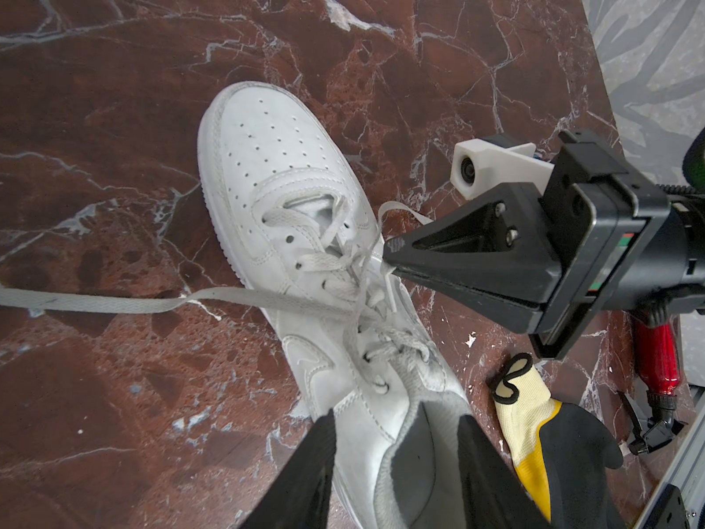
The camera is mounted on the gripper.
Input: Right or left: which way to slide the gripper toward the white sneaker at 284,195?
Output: Left
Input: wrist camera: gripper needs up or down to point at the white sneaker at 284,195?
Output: Up
